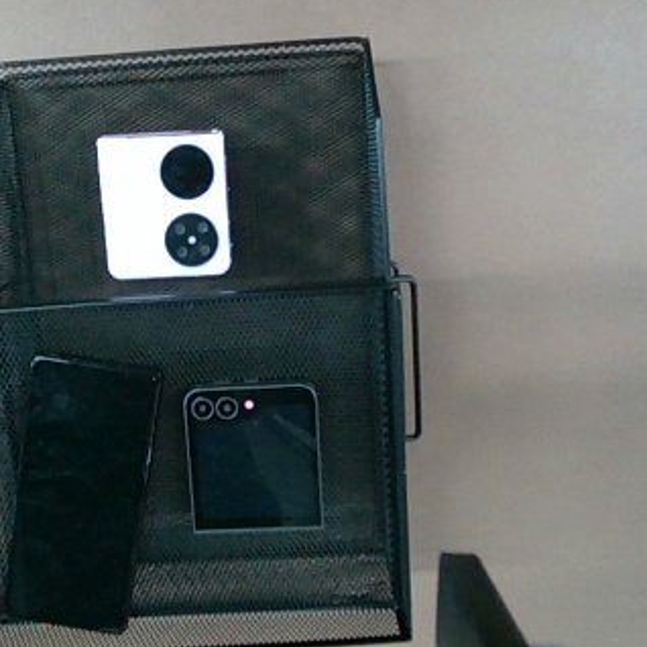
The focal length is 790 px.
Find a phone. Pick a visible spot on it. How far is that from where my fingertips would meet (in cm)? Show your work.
Where the fingertips would meet: at (213, 572), depth ≈ 16.4 cm
Phone: at (90, 409), depth ≈ 43.1 cm
Ahead = object depth − fingertip depth = 43.1 − 16.4 = 26.7 cm
Right of the fingertips ≈ -8.5 cm
Down from the fingertips ≈ 0.8 cm
Straight-line distance = √(ahead² + right² + down²) = √(26.7² + (-8.5)² + 0.8²) = 28.0 cm
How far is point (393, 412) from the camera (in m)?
0.426
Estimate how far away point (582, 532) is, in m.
0.575
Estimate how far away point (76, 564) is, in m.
0.444
